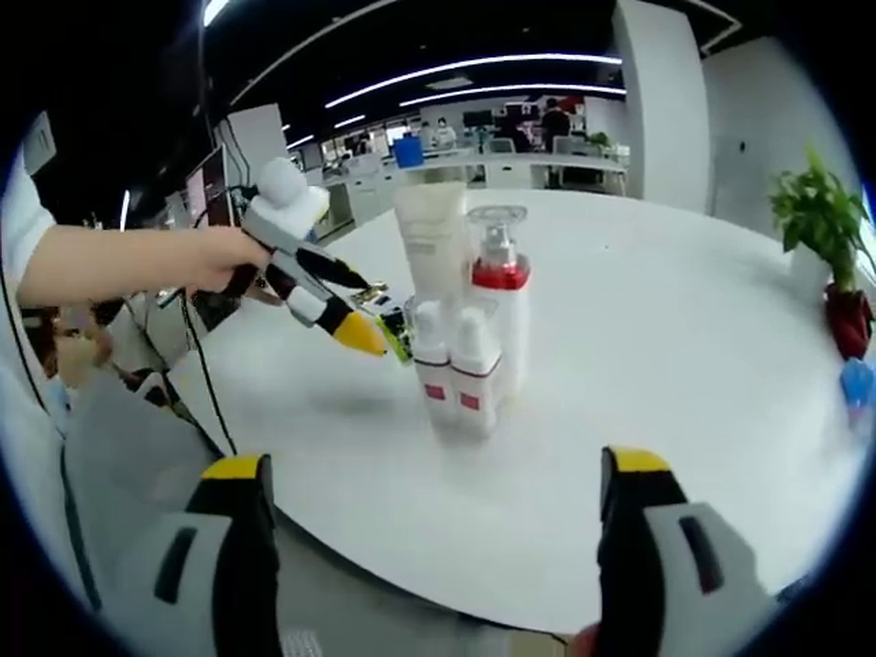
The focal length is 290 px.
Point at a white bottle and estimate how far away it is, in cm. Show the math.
Pixel: (475, 352)
Endpoints: (451, 370), (496, 371)
Size in pixels = √((496 − 451)² + (371 − 370)²) = 45 px
True size ≈ 2.9 cm
Distance = focal length × true size ÷ size in pixels = 290 × 2.9 ÷ 45 = 18.7 cm
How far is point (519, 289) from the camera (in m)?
0.18
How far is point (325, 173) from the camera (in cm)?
329.5
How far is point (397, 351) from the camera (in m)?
0.34
